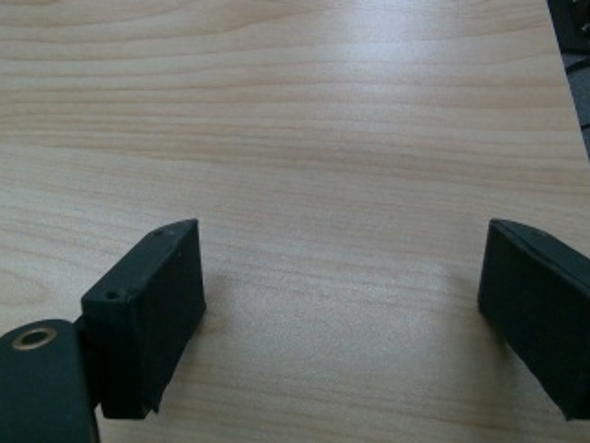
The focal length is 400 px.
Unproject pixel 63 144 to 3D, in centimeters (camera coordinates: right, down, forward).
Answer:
(-7.6, -2.5, 13.4)

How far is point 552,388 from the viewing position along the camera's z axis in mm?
68

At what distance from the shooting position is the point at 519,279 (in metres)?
0.075

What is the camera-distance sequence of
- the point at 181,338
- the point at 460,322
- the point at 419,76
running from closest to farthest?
the point at 181,338 → the point at 460,322 → the point at 419,76

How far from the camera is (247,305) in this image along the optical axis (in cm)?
10.5

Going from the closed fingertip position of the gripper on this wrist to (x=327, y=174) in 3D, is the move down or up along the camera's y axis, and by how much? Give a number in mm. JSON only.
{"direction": "up", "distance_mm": 21}

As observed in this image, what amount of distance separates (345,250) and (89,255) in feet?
0.235

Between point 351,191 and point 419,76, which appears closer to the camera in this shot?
point 351,191

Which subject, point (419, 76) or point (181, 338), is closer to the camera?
point (181, 338)

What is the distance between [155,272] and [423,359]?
0.219 ft

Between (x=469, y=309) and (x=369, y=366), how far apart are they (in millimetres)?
30

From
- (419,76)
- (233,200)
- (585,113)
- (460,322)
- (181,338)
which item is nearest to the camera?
(181,338)

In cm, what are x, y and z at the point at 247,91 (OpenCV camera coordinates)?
(-1.7, -4.6, 14.3)

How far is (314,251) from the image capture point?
11.2 centimetres

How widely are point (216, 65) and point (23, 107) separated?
0.069m

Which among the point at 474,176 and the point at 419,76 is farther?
the point at 419,76

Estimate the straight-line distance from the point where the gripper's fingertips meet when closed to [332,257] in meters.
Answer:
0.004

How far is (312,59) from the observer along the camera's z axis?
0.150 meters

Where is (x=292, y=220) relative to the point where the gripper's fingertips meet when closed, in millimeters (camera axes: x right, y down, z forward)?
(-14, -7, 5)

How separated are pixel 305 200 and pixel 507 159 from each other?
66 millimetres

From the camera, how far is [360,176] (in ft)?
0.406

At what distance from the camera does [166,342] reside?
2.86 inches

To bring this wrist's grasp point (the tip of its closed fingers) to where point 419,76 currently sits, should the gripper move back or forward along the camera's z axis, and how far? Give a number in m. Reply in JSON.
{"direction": "forward", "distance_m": 0.033}

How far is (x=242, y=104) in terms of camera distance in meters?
0.140

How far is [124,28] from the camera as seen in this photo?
0.534 feet

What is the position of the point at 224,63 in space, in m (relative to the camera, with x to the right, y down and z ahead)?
(-0.027, -0.059, 0.151)

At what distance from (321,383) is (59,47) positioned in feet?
0.516
